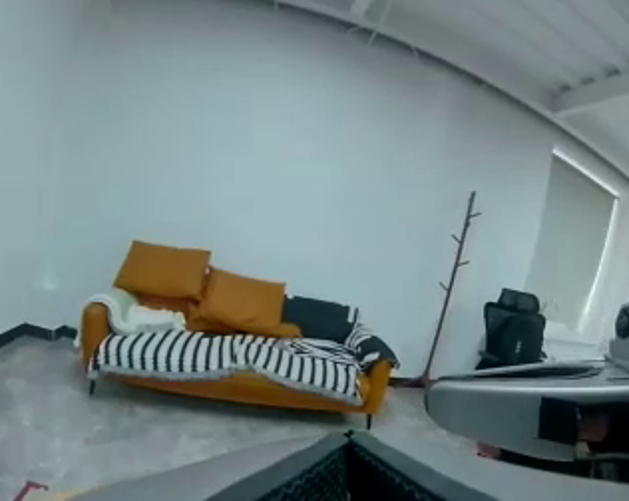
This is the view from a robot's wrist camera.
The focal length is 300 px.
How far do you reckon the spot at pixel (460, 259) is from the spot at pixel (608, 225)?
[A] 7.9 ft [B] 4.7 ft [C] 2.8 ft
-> [A]
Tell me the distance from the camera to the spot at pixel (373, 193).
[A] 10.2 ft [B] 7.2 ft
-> [B]
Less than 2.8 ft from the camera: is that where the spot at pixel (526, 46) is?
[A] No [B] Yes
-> [A]
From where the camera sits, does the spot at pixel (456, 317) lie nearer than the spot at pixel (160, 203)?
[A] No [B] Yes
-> [A]
